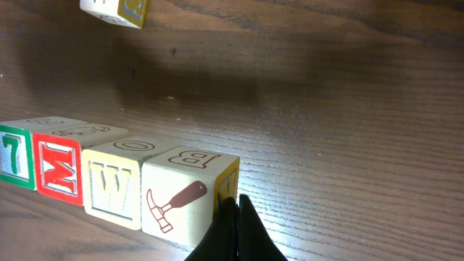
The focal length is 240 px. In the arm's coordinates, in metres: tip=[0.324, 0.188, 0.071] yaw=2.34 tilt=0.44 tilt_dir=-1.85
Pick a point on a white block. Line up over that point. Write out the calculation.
White block: at (177, 203)
Where the gripper would land: (255, 172)
Error right in the image ≈ -0.016 m
Error up in the image ≈ 0.008 m, ignoring height (the point only appears below the landing spot because of the viewpoint)
Image right, in the arm's axes = (cos(yaw), sin(yaw)) = (cos(2.34), sin(2.34)) = (-0.696, 0.718)
Image up, in the arm's axes = (-sin(yaw), cos(yaw)) = (-0.718, -0.696)
Move = error right · image right + error up · image up = -0.016 · (-0.696, 0.718) + 0.008 · (-0.718, -0.696) = (0.005, -0.017) m
New position = tip + move = (0.324, 0.188) + (0.005, -0.017) = (0.329, 0.171) m
Distance to move = √(0.005² + (-0.017)²) = 0.018 m
Already lined up (within 0.02 m)? 0.018 < 0.02, so yes
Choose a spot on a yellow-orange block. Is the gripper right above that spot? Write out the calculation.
Yellow-orange block: at (112, 185)
Where the gripper would land: (255, 172)
Error right in the image ≈ -0.045 m
Error up in the image ≈ 0.012 m, ignoring height (the point only appears below the landing spot because of the viewpoint)
Image right, in the arm's axes = (cos(yaw), sin(yaw)) = (cos(2.34), sin(2.34)) = (-0.696, 0.718)
Image up, in the arm's axes = (-sin(yaw), cos(yaw)) = (-0.718, -0.696)
Move = error right · image right + error up · image up = -0.045 · (-0.696, 0.718) + 0.012 · (-0.718, -0.696) = (0.023, -0.041) m
New position = tip + move = (0.324, 0.188) + (0.023, -0.041) = (0.347, 0.147) m
Distance to move = √(0.023² + (-0.041)²) = 0.047 m
Lined up (within 0.02 m)? 0.047 ≥ 0.02, so no
